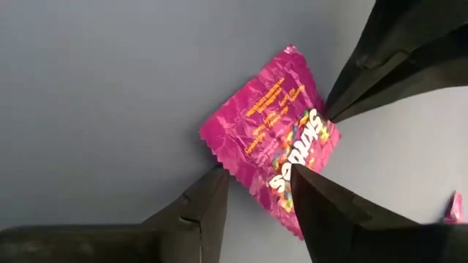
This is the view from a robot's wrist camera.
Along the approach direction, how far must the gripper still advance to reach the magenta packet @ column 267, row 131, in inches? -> 0.3
